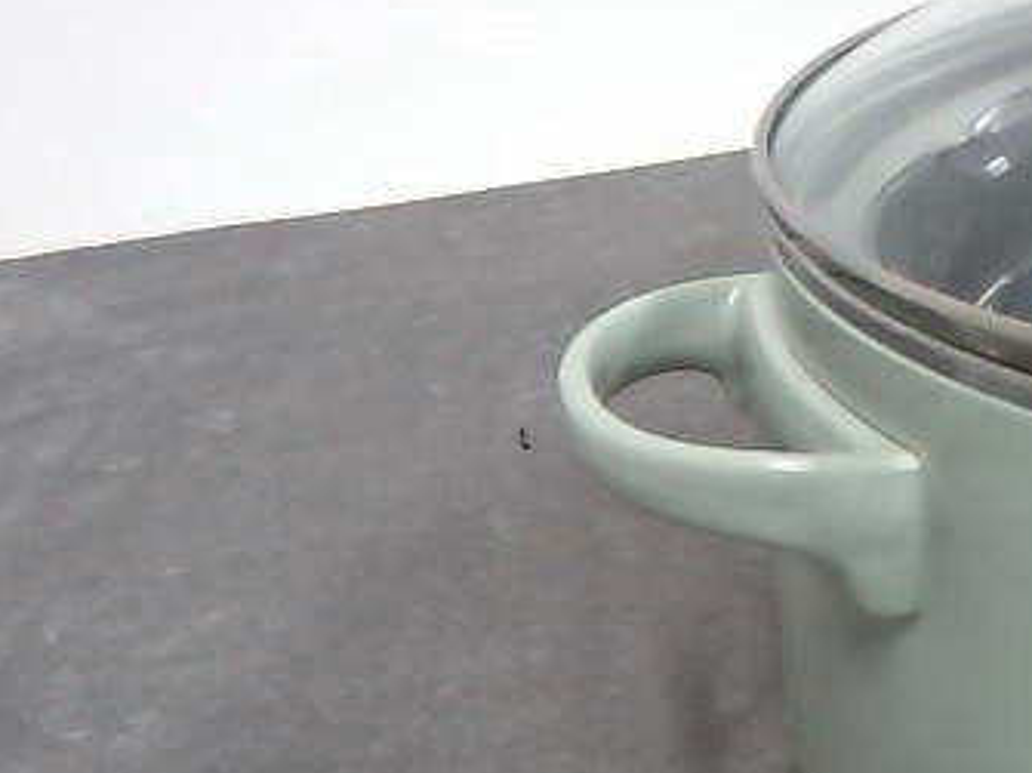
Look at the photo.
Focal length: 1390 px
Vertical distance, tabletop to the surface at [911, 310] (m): 0.144
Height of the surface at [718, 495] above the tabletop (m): 0.122
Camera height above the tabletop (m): 0.212
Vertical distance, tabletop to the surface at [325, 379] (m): 0.000
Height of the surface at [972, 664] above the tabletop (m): 0.098
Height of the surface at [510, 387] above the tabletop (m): 0.000
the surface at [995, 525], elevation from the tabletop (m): 0.122
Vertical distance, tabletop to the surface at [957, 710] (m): 0.088
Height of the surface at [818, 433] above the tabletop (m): 0.124
